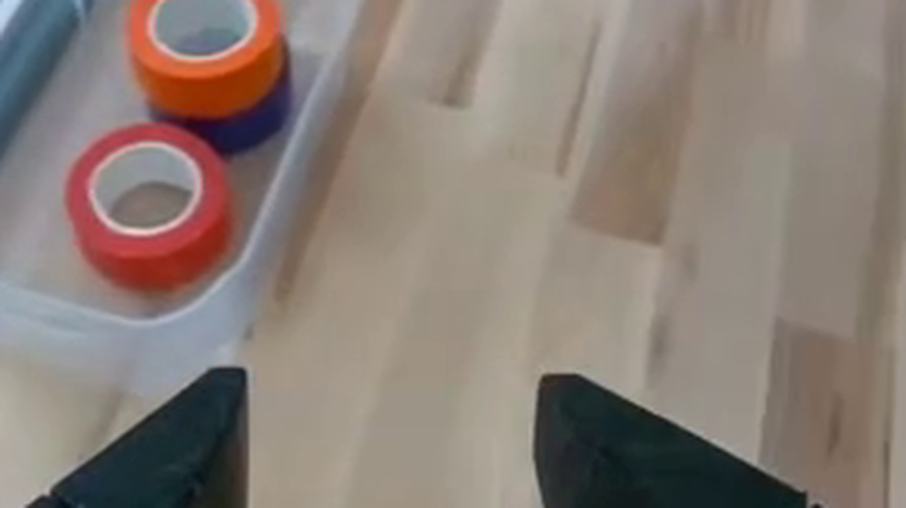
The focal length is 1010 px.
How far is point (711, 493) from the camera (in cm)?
7.6
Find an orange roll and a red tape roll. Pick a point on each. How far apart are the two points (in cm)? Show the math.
Orange roll: pixel (203, 29), depth: about 41.3 cm
Red tape roll: pixel (151, 257), depth: about 37.4 cm
Difference in the image plane: about 9.4 cm
Depth difference = 41.3 - 37.4 = 3.9 cm
Total distance = sqrt(difference in the image plane^2 + depth difference^2) = sqrt(9.4^2 + 3.9^2) = 10.2 cm
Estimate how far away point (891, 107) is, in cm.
43.8
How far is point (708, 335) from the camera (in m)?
0.383
